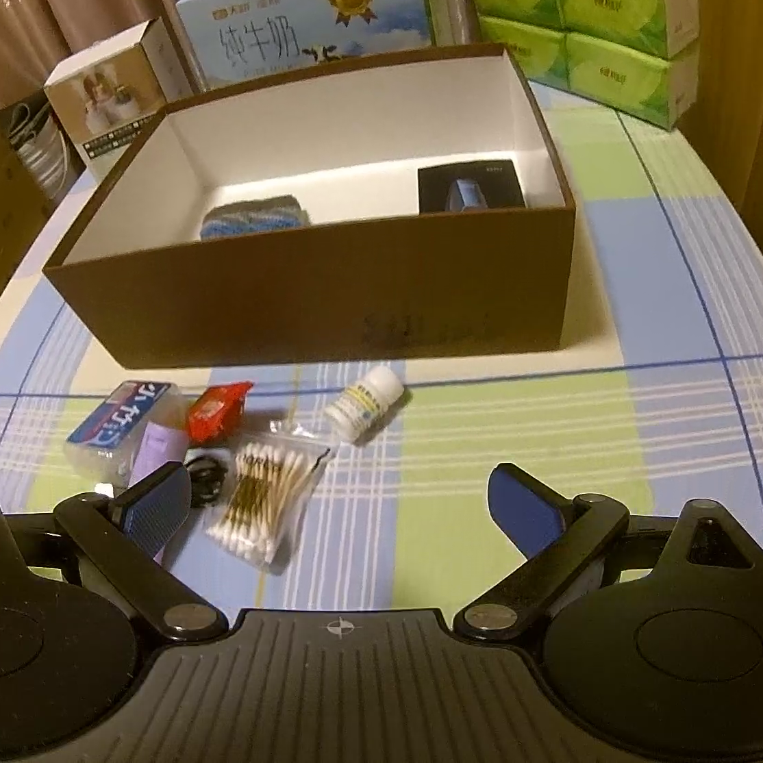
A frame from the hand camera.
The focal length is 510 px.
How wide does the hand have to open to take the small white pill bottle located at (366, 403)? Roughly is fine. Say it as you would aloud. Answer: three centimetres
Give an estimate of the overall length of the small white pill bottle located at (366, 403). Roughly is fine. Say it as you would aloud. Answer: five centimetres
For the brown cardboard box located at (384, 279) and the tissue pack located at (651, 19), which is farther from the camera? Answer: the tissue pack
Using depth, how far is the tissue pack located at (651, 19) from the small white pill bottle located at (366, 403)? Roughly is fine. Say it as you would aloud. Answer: forty-five centimetres
